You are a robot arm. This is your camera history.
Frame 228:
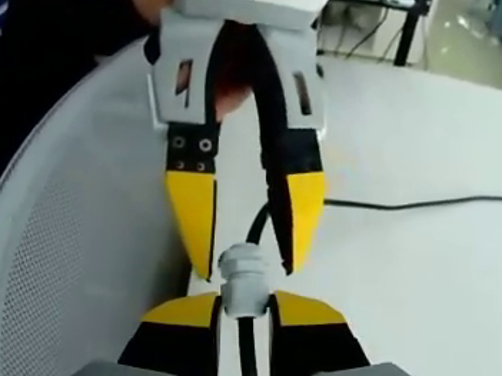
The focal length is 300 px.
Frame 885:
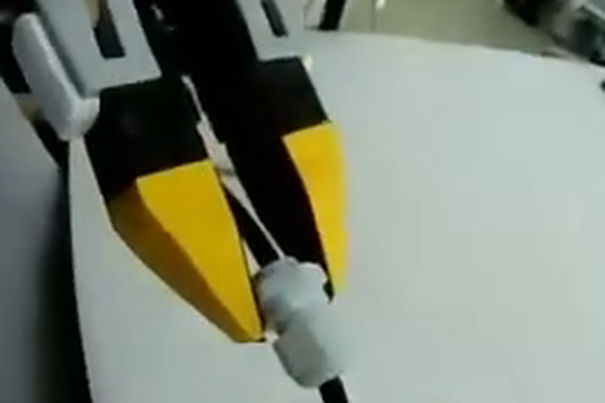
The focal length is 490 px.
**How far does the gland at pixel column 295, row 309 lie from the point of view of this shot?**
In this image, the depth of the gland at pixel column 295, row 309 is roughly 11.4 cm.

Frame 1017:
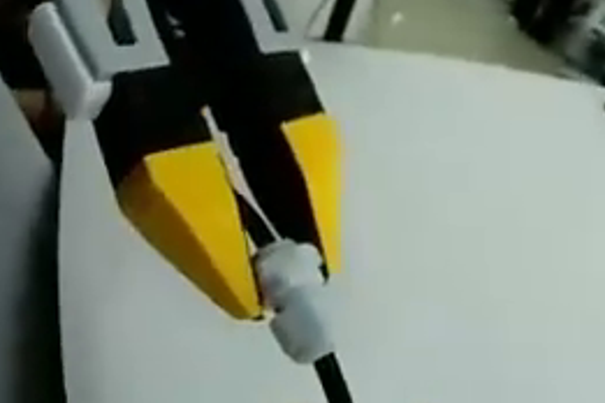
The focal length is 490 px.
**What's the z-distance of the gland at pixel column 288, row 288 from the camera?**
The photo places the gland at pixel column 288, row 288 at a depth of 11.6 cm.

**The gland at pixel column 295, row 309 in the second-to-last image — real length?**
The span of the gland at pixel column 295, row 309 in the second-to-last image along its longest direction is 3.4 cm.

